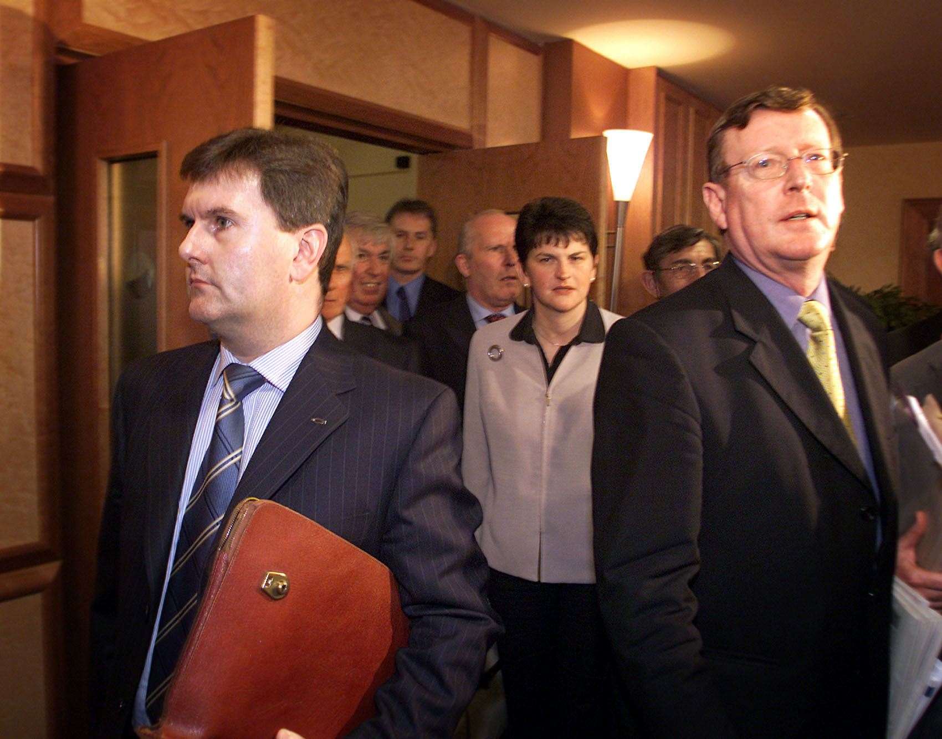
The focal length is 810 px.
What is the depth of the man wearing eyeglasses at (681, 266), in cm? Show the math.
Endpoints: (644, 285), (717, 240)
Actual size ~ 33.1 cm
Size in the image = sqrt((717 - 644)**2 + (285 - 240)**2) = 86 px
Depth = focal length * actual size / size in the image = 810 * 33.1 / 86 = 311.8 cm
